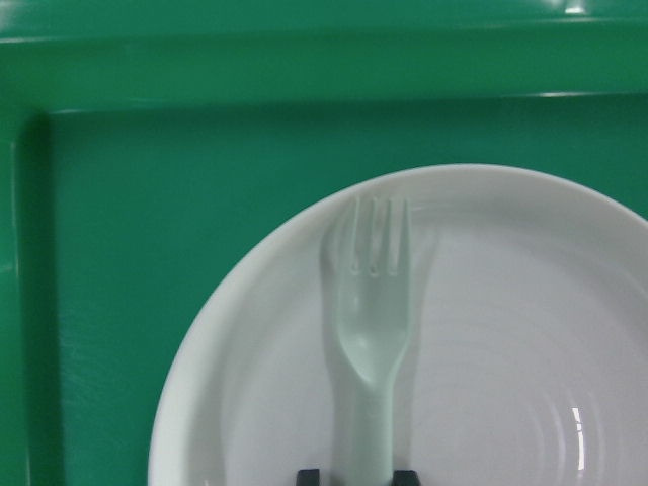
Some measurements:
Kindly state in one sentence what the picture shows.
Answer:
The picture shows a close view from above of a pale fork on a white plate in a green tray.
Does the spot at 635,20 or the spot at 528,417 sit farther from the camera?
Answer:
spot at 528,417
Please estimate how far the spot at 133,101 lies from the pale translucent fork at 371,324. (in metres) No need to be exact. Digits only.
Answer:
0.11
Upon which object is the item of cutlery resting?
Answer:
The fork is resting on the white plate.
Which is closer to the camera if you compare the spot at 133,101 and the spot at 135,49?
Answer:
spot at 135,49
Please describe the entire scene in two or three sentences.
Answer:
A round white plate rests inside a green tray with raised edges, and both extend beyond the frame. A pale fork lies on the plate with its tines pointing toward the top of the image. Two small dark tips, probably those of the gripper, are visible at the bottom edge on either side of the fork's handle.
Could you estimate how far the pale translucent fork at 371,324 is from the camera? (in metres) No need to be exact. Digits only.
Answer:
0.15
